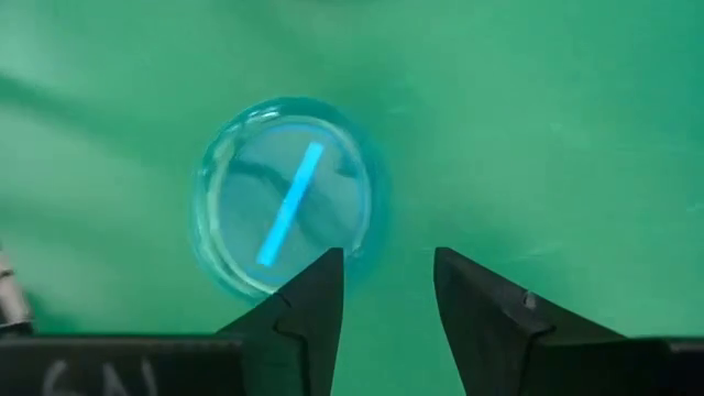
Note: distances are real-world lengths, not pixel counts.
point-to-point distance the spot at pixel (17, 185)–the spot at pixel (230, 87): 28.0 centimeters
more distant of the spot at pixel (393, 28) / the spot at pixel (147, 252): the spot at pixel (147, 252)
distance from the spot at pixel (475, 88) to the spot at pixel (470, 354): 20.4 centimeters
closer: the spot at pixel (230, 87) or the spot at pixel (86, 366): the spot at pixel (86, 366)
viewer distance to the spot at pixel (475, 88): 24.2 centimeters
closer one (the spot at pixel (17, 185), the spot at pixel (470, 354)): the spot at pixel (470, 354)
